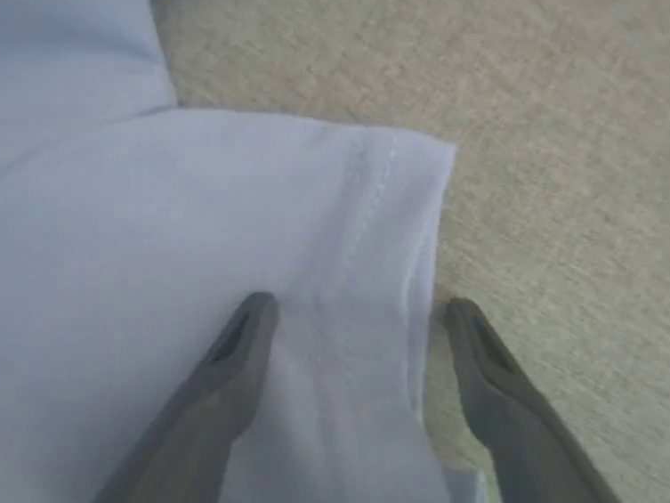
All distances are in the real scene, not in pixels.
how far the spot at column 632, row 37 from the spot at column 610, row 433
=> 103 mm
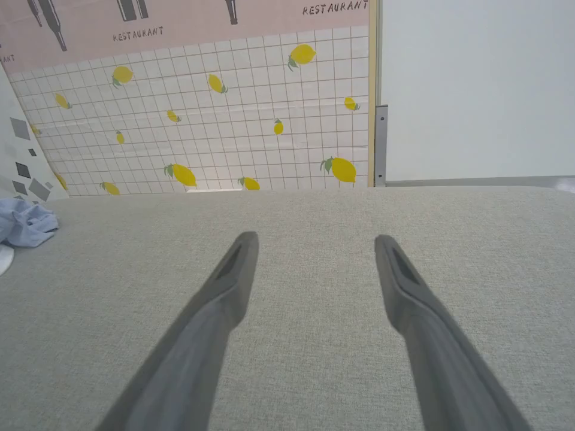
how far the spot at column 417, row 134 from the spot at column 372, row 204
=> 768 mm
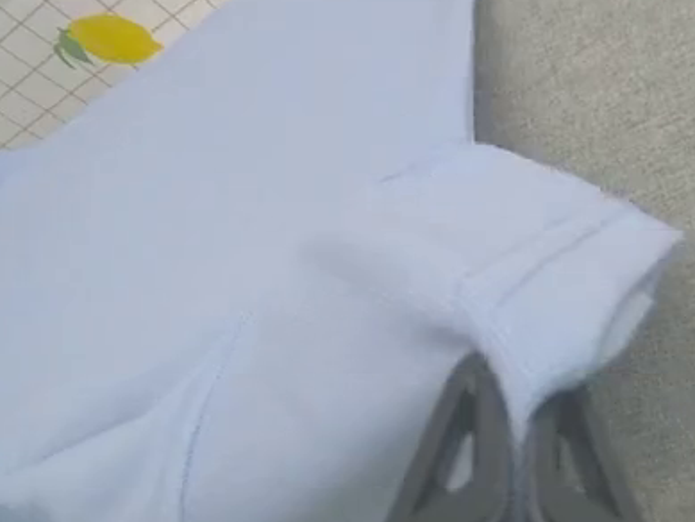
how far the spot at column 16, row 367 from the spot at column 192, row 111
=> 140 mm
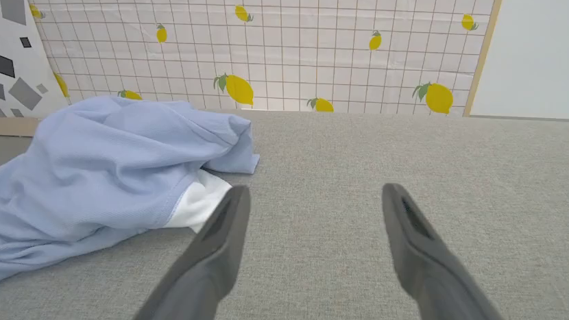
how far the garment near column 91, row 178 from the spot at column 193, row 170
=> 78 mm
